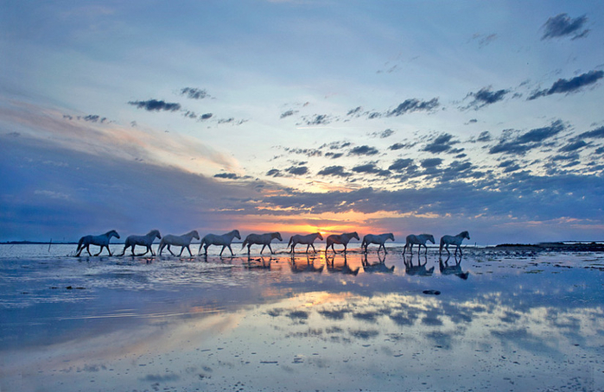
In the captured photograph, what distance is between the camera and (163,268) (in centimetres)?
1936

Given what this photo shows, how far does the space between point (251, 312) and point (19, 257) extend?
31.6 meters

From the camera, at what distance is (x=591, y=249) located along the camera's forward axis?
46531 mm

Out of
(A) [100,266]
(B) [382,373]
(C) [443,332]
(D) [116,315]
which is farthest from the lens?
(A) [100,266]

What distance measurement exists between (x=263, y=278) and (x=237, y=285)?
218 centimetres

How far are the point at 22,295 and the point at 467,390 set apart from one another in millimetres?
11786

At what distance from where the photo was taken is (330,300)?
9.62 metres

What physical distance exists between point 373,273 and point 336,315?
30.4 ft

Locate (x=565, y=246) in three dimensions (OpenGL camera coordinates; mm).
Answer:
(49545, -9503, -64375)

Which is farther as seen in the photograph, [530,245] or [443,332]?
[530,245]

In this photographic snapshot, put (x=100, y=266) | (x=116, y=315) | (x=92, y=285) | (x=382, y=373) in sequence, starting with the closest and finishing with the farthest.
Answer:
(x=382, y=373) < (x=116, y=315) < (x=92, y=285) < (x=100, y=266)

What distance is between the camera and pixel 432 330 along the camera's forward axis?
6500mm

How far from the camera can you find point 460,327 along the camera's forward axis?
265 inches

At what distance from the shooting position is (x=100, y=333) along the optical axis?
6332 mm

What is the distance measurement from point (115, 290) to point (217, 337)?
696cm

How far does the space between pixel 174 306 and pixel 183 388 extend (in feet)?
16.6

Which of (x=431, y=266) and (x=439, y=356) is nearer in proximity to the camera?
(x=439, y=356)

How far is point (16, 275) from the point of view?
15.0m

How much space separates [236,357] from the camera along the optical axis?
508 centimetres

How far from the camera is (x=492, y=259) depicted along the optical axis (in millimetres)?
27547

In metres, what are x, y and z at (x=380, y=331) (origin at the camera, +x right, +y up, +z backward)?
(1.47, -2.54, -6.39)

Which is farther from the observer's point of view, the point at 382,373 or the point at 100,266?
the point at 100,266

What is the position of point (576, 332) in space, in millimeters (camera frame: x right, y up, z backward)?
(5191, -2587, -6469)
